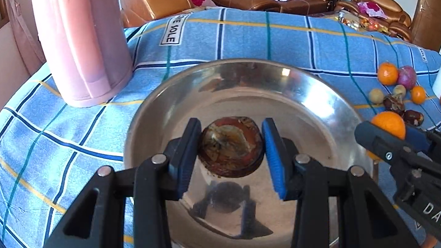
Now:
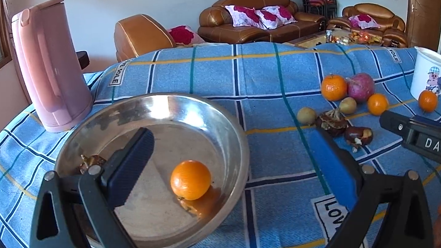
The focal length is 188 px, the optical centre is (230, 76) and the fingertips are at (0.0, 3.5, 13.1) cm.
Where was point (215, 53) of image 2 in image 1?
[290, 22]
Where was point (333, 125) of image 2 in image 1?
[399, 107]
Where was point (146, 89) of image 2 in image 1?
[215, 51]
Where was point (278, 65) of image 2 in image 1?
[346, 44]
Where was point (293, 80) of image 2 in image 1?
[357, 61]
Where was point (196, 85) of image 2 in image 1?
[274, 53]
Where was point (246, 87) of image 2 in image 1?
[321, 61]
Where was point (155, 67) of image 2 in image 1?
[224, 28]
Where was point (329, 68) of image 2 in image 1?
[381, 55]
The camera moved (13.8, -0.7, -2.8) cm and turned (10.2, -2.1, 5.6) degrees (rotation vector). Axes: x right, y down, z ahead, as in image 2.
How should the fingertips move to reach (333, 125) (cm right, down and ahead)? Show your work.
In image 1: (399, 107)
Lens distortion: too large to triangulate
Depth: about 20.2 cm
Right of the camera: about 12.7 cm
Down from the camera: about 6.1 cm
From the fingertips = (right, down, depth) - fingertips = (12.7, 6.1, 20.2) - (0.0, 3.5, 13.1) = (12.7, 2.6, 7.1) cm
Between the fingers? no
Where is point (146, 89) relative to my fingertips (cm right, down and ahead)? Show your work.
In image 1: (215, 51)
Lens distortion: too large to triangulate
Depth: about 31.4 cm
Right of the camera: about -15.2 cm
Down from the camera: about 2.3 cm
From the fingertips = (right, down, depth) - fingertips = (-15.2, 2.3, 31.4) - (0.0, 3.5, 13.1) = (-15.2, -1.2, 18.3) cm
Between the fingers? no
